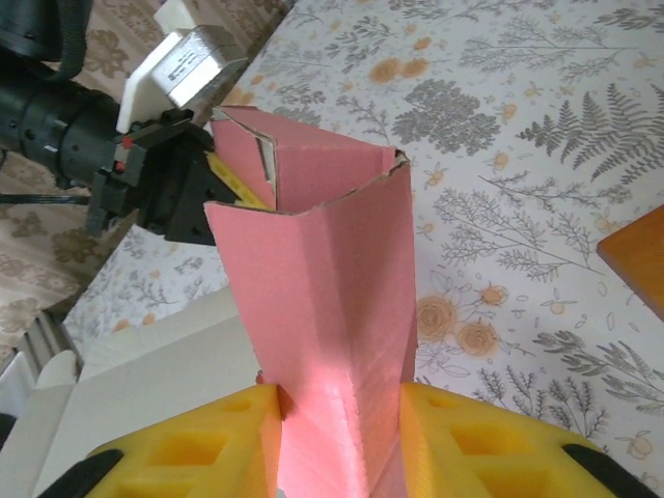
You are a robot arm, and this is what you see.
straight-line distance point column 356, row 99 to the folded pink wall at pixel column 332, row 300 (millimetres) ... 494
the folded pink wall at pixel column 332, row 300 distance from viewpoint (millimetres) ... 65
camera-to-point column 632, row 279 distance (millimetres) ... 279
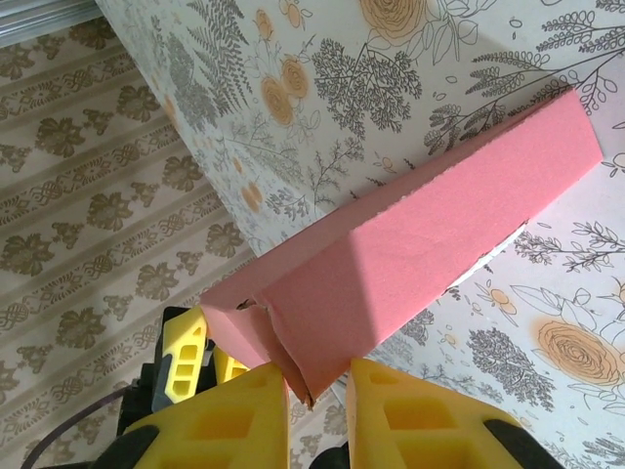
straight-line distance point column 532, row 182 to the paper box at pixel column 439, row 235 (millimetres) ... 41
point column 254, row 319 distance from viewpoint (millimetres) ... 84
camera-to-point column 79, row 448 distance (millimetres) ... 584
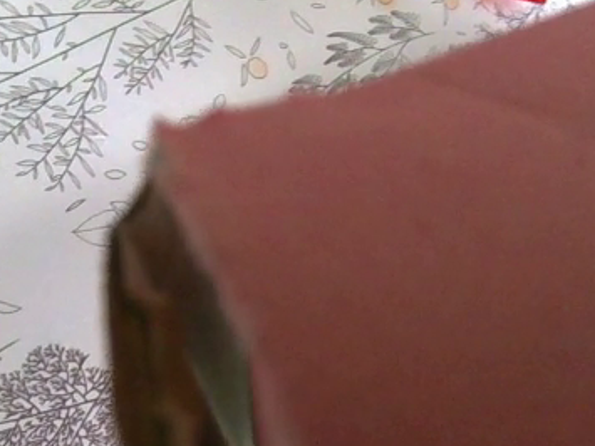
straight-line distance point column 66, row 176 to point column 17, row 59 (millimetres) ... 43
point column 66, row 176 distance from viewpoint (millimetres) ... 230
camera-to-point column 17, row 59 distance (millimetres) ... 228
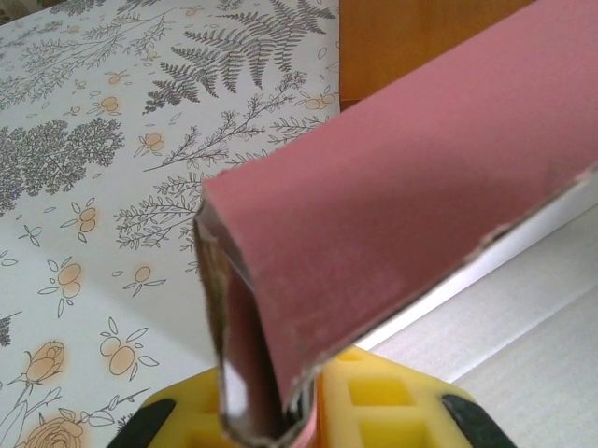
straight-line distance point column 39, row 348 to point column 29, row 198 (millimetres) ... 101
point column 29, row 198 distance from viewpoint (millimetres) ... 225
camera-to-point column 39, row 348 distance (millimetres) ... 175
